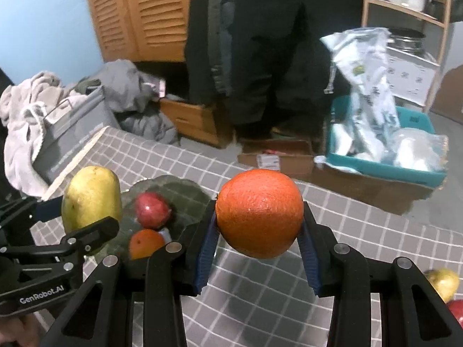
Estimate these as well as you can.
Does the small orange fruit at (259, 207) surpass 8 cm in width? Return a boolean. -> false
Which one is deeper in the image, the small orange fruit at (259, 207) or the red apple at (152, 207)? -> the red apple
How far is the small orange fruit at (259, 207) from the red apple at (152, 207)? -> 29.9 cm
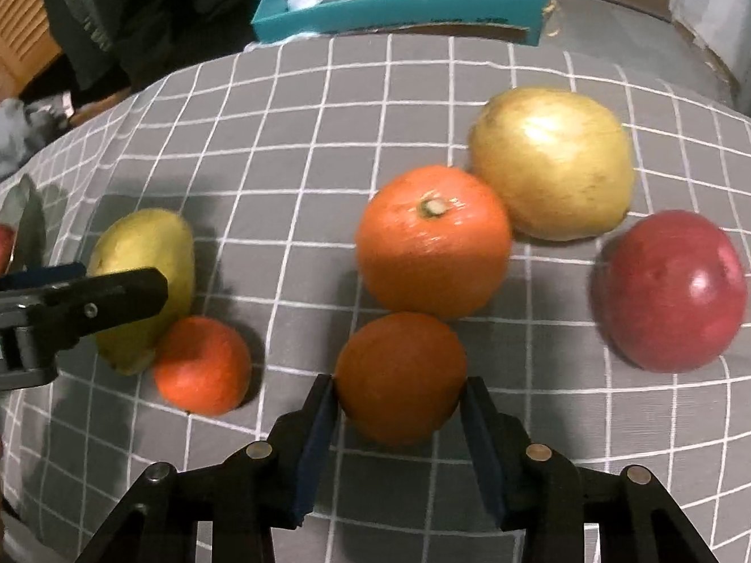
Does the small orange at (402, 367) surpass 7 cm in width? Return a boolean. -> false
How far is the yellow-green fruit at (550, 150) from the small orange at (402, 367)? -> 9.2 cm
